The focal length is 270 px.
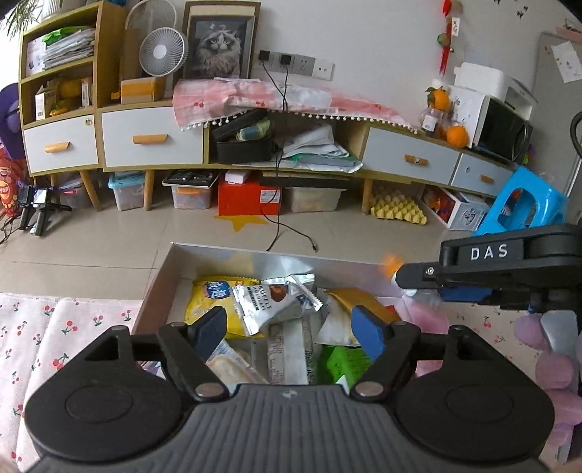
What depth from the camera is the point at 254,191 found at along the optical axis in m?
0.91

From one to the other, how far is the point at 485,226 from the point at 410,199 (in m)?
0.41

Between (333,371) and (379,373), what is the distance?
11.2 cm

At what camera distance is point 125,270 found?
674 millimetres

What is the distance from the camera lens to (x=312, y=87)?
2.904 feet

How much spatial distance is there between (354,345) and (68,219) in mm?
1119

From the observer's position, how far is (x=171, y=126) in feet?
2.37

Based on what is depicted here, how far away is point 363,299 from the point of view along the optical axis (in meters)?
0.23

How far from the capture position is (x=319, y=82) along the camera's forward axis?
0.96 m

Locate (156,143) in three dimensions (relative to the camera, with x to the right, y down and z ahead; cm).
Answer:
(-41.9, -33.1, 74.2)

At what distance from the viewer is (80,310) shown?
19.3cm

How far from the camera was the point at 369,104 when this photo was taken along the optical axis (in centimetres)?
84.8

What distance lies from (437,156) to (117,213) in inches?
50.12

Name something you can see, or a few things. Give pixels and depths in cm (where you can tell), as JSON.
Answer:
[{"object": "silver truffle packet", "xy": [276, 302], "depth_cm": 18.9}, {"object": "green packet", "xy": [342, 360], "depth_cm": 16.3}, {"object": "yellow packet", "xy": [213, 295], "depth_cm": 20.4}, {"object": "cherry-print cloth", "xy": [55, 328]}, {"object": "box", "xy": [255, 257], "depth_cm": 24.0}]

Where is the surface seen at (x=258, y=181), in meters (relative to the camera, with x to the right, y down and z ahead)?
(-0.106, -0.227, 0.915)

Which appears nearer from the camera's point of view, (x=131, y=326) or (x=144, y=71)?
(x=131, y=326)

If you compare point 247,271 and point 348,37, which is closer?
point 247,271

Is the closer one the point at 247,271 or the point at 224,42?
the point at 247,271
